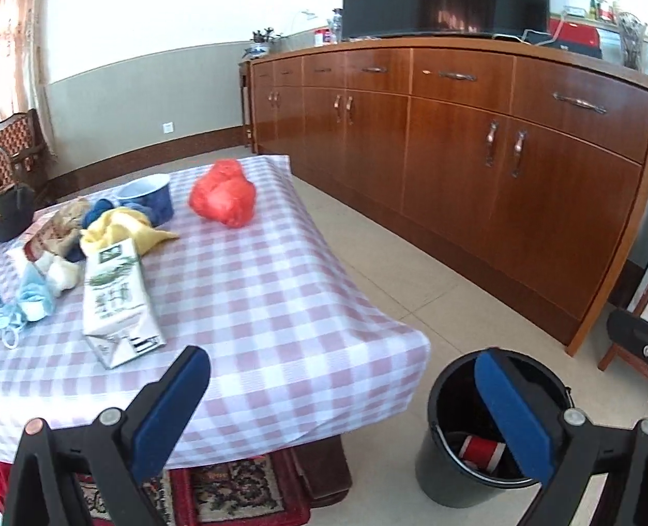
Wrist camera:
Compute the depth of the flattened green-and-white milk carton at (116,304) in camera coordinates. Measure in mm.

Roughly 186 millimeters.

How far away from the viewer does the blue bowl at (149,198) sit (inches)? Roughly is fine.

I'd estimate 14 inches.

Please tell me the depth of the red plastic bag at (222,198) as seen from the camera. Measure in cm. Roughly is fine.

Approximately 34 centimeters.

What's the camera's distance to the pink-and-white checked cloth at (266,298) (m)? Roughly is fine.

About 0.25 meters.

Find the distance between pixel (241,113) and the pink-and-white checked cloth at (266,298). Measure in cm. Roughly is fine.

Just about 275 centimeters.

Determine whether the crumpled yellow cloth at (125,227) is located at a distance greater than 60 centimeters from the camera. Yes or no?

no

